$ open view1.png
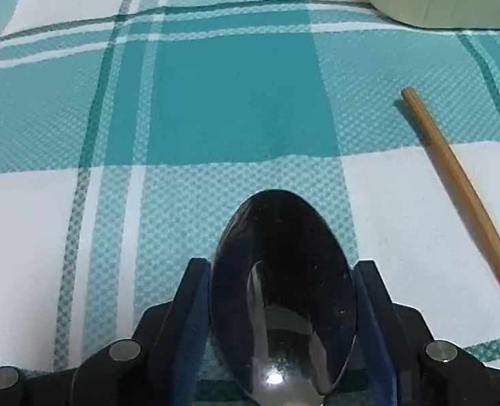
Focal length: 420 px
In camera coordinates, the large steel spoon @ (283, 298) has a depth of 0.103 m.
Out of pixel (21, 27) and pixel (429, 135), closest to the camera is pixel (429, 135).
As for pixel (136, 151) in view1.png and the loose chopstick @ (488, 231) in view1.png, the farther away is pixel (136, 151) in view1.png.
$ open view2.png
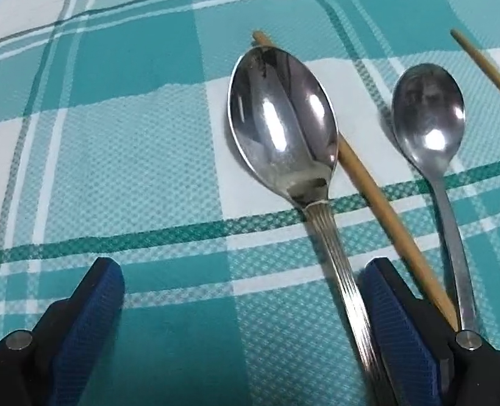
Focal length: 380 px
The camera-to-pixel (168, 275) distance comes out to 0.124 m.
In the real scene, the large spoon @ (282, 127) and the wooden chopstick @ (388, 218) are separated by 0.050 m, point to point.
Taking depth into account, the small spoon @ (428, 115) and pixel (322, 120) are 0.043 m apart.
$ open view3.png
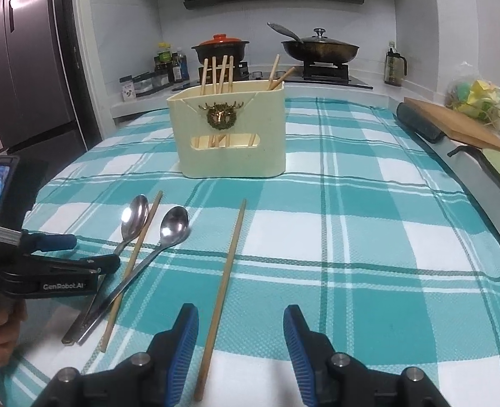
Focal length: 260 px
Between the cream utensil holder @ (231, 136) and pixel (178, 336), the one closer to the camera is pixel (178, 336).
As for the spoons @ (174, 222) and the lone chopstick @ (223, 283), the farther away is the spoons.
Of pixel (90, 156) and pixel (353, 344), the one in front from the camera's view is pixel (353, 344).
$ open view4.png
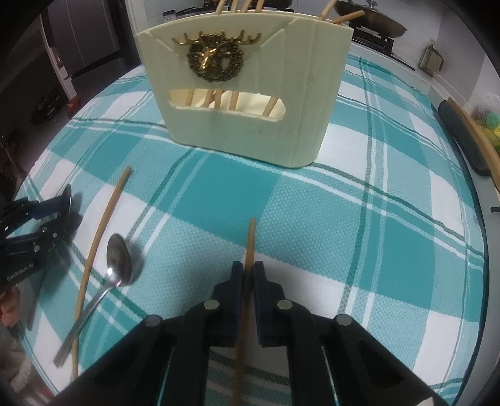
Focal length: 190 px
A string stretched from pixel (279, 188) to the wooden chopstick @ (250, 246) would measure 0.054 m.
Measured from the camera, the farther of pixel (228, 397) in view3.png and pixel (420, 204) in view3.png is pixel (420, 204) in view3.png.
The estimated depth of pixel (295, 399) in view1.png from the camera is 0.095 m.
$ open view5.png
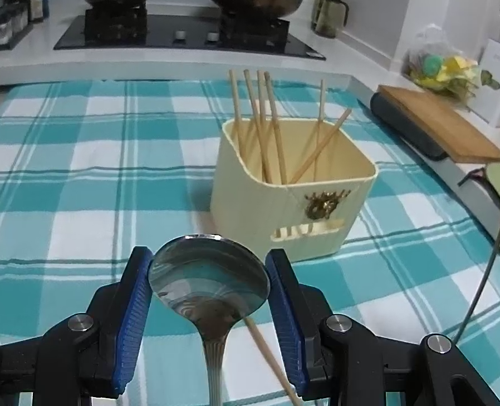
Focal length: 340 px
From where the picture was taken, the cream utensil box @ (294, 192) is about 0.324 m away.
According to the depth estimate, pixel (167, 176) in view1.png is 0.147 m from the camera.
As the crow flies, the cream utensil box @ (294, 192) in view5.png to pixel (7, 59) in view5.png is 0.730 m.
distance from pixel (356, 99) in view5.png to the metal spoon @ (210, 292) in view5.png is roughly 0.871 m
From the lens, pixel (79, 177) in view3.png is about 0.456 m away.
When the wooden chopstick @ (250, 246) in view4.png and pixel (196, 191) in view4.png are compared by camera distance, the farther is pixel (196, 191) in view4.png.
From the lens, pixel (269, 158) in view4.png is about 0.158 m away.
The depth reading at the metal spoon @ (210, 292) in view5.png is 0.106 m.
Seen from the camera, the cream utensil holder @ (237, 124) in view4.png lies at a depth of 0.136 m.
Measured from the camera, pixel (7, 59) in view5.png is 0.601 m away.
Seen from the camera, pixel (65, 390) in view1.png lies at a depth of 0.075 m.
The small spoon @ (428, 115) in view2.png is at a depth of 0.133 m.
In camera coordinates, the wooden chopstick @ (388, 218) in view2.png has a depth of 0.127 m.
